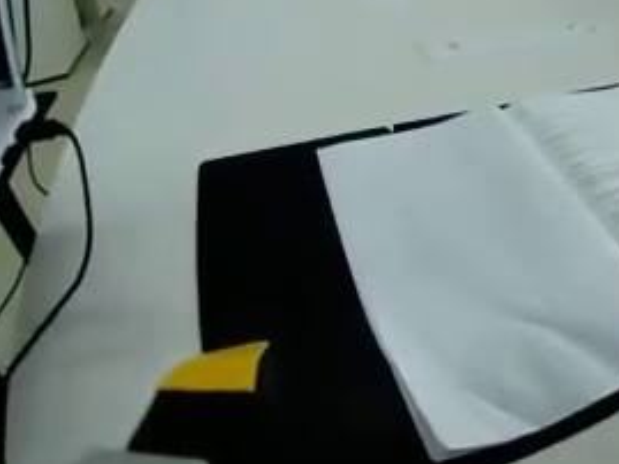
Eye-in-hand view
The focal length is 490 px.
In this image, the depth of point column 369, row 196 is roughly 387 mm.
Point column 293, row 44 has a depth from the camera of 613 mm.
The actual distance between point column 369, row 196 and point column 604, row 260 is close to 187 mm.
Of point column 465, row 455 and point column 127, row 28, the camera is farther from point column 127, row 28.
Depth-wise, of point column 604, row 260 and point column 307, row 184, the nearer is point column 604, row 260.
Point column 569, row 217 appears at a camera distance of 328 mm.
